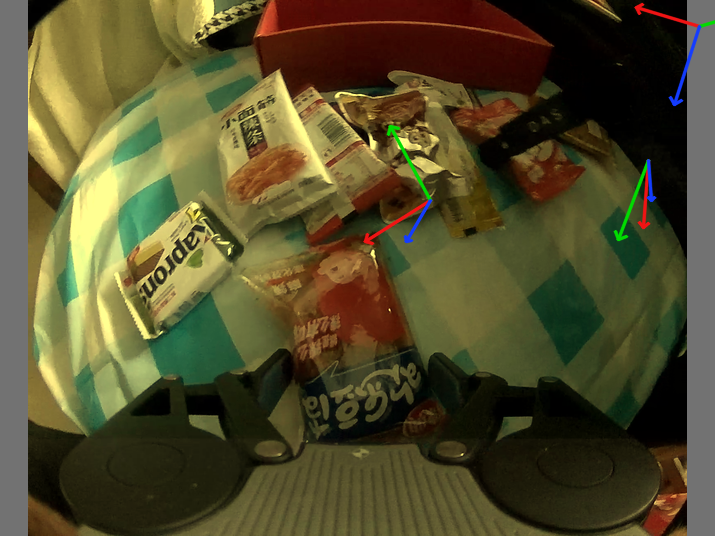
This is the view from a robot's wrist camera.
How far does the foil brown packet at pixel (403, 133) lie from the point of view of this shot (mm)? 168mm.
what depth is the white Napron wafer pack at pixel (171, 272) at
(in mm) The depth is 149mm.
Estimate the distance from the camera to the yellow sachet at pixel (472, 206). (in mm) The depth is 175mm.
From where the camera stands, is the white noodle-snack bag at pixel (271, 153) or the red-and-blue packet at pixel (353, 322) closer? The red-and-blue packet, by the look of it.
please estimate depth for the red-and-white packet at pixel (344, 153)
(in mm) It's roughly 156mm from the lens.
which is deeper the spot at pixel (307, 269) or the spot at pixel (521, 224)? Probably the spot at pixel (521, 224).
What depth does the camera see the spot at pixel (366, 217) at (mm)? Roughly 178mm from the viewpoint.
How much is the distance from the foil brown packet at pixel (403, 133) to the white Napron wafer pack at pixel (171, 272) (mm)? Straight line: 157mm.
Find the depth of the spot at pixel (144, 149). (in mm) It's roughly 214mm from the lens.
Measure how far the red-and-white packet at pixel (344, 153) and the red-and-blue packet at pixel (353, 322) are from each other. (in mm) Approximately 91mm.
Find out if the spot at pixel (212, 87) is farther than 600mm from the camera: no
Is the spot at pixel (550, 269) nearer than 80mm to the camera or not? no
